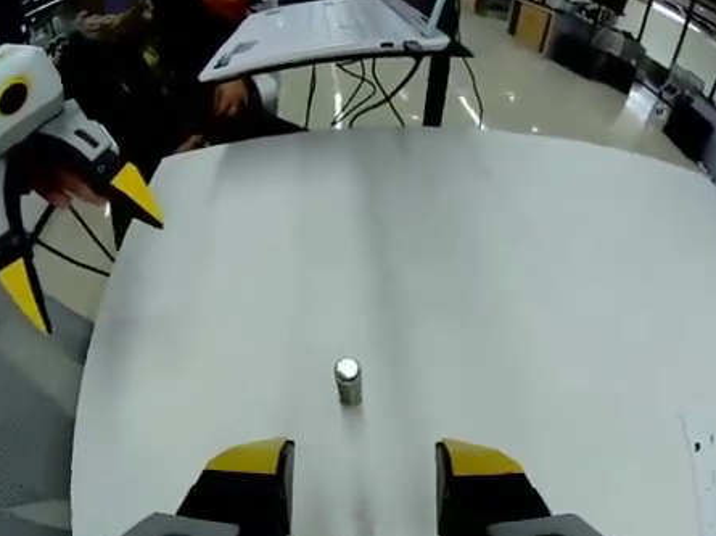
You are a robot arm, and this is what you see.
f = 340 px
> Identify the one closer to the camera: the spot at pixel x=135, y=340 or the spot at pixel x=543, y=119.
The spot at pixel x=135, y=340.
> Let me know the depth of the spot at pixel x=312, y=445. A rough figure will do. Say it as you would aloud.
Twenty-one centimetres.
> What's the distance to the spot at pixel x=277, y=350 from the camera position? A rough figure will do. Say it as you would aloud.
Twenty-five centimetres.
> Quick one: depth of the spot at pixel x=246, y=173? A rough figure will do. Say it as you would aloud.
Thirty-nine centimetres.
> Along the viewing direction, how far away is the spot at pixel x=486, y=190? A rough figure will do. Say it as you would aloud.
Thirty-seven centimetres.
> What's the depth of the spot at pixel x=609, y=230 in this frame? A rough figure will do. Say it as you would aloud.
Thirty-four centimetres.
